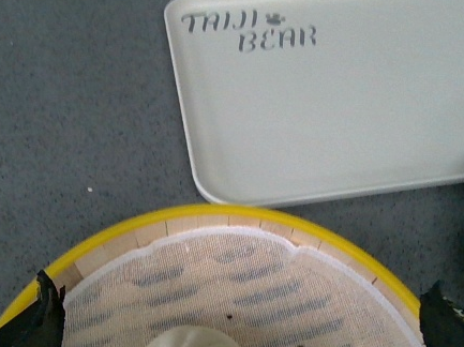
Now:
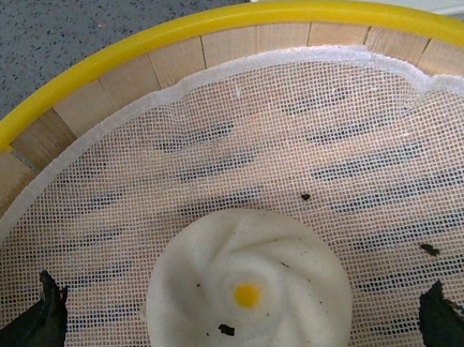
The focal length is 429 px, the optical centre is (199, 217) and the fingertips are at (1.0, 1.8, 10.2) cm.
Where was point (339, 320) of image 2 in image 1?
out of view
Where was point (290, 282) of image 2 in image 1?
out of view
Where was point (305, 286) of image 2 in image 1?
out of view
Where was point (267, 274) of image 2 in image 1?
out of view
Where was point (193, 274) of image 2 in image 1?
out of view
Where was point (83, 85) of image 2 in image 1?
[93, 248]
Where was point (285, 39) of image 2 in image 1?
[215, 222]
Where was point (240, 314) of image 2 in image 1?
out of view
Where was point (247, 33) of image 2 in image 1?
[192, 219]
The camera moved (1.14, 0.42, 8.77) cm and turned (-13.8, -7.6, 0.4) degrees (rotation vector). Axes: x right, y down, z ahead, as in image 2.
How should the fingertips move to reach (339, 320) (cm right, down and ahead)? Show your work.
Same point in image 1: out of view, so can't triangulate
Depth by eye ≈ 10.9 cm
Right of the camera = (x - centre x) * depth / focal length = (339 - 199) * 10.9 / 429 = 3.6 cm
Down from the camera = (y - centre y) * depth / focal length = (320 - 217) * 10.9 / 429 = 2.6 cm
From the fingertips = (right, down, depth) - fingertips = (3.6, 2.6, 10.9) - (1.0, 1.8, 10.2) = (2.6, 0.8, 0.7) cm
Between the fingers? maybe
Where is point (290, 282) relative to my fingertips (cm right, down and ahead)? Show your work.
Same point in image 1: out of view, so can't triangulate
Depth by eye ≈ 10.5 cm
Right of the camera = (x - centre x) * depth / focal length = (290 - 199) * 10.5 / 429 = 2.2 cm
Down from the camera = (y - centre y) * depth / focal length = (282 - 217) * 10.5 / 429 = 1.6 cm
From the fingertips = (right, down, depth) - fingertips = (2.2, 1.6, 10.5) - (1.0, 1.8, 10.2) = (1.2, -0.2, 0.3) cm
Between the fingers? yes
